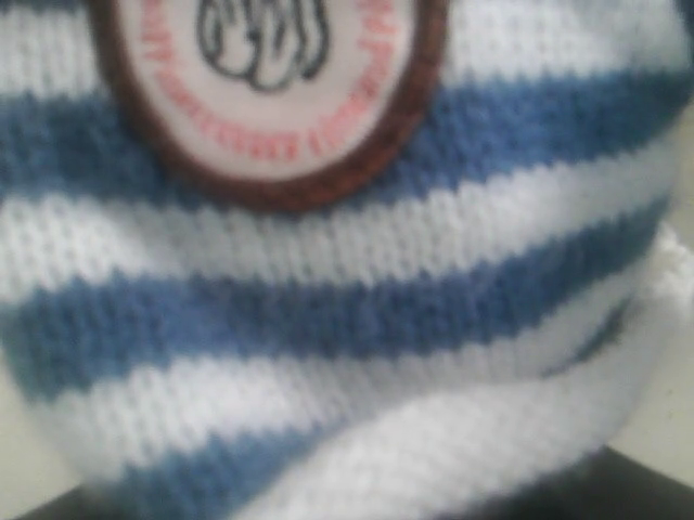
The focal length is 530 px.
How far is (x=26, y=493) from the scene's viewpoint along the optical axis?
0.744 ft

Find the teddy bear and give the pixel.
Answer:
(326, 326)
